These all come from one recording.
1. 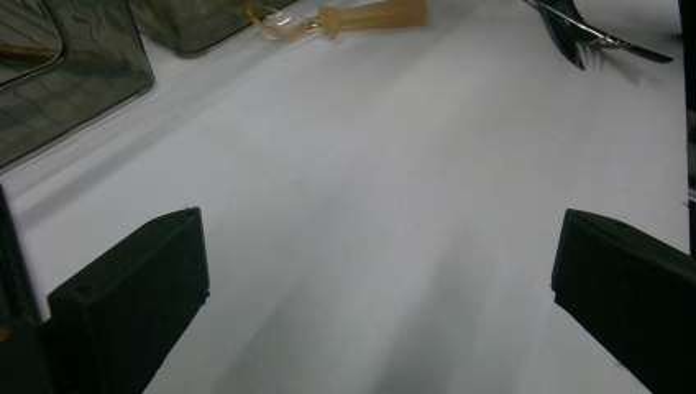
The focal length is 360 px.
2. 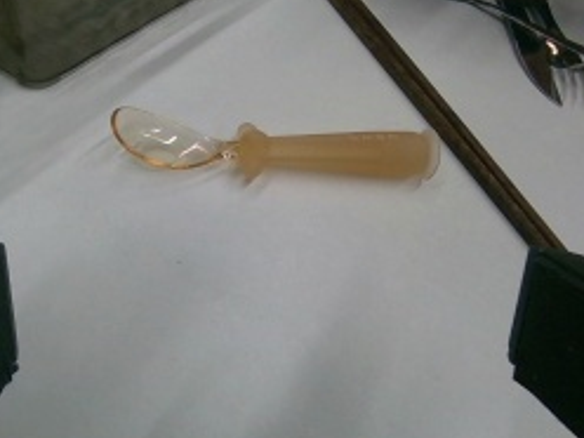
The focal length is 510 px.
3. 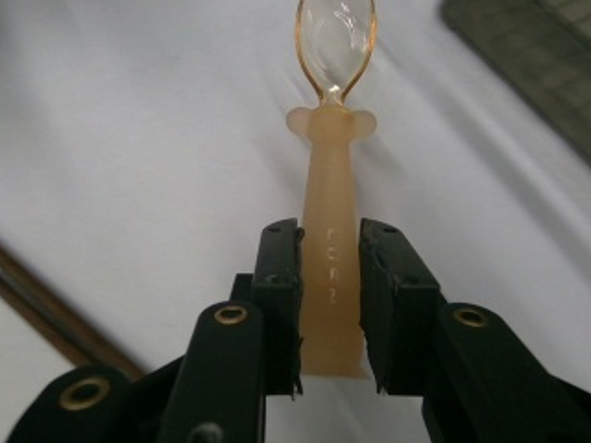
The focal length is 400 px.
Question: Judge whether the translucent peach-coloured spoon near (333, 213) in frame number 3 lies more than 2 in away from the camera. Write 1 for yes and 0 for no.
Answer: 1

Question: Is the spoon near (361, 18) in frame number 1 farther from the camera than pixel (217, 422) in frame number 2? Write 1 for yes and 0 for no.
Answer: 1

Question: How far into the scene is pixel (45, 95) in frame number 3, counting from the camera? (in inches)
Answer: 6.2 in

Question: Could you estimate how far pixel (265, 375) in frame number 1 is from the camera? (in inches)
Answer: 4.5 in

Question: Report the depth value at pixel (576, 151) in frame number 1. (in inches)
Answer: 7.8 in

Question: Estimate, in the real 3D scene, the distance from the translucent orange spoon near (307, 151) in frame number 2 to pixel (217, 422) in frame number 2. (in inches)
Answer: 4.5 in

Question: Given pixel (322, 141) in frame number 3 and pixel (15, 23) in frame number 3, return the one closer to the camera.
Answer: pixel (322, 141) in frame number 3

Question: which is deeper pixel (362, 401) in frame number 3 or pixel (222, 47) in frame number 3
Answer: pixel (222, 47) in frame number 3

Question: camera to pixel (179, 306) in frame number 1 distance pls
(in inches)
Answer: 2.9 in

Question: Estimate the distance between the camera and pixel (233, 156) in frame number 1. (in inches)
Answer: 6.5 in

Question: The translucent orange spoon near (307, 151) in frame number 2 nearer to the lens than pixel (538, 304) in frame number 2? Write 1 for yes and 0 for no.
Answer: 0

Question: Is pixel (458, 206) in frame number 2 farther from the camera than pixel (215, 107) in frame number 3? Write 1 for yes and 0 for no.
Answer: 1

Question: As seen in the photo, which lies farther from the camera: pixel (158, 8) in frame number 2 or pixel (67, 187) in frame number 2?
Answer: pixel (158, 8) in frame number 2

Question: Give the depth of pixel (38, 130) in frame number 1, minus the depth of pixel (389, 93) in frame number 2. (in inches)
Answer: -4.6 in

